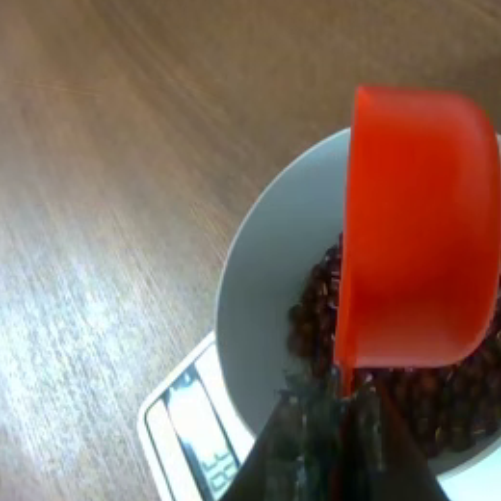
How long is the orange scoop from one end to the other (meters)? Approx. 0.047 metres.
